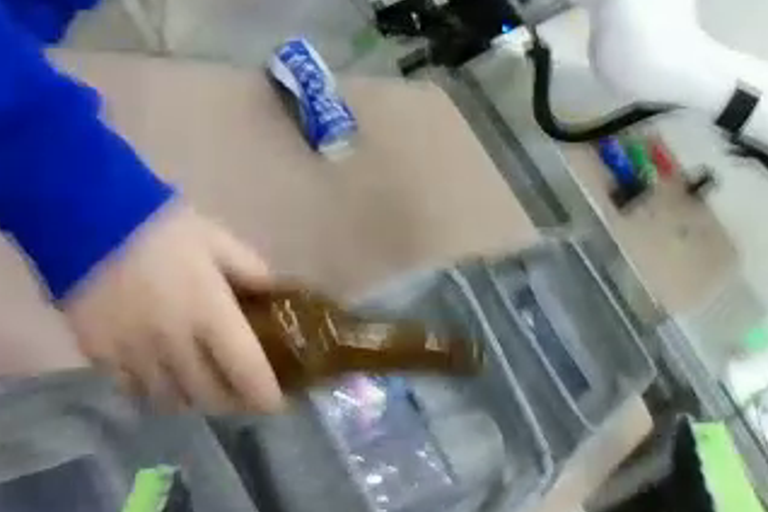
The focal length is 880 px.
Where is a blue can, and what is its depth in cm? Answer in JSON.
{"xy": [315, 95], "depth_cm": 95.5}
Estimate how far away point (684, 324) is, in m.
2.082
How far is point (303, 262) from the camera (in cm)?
83.0
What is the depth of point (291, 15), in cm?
232.5
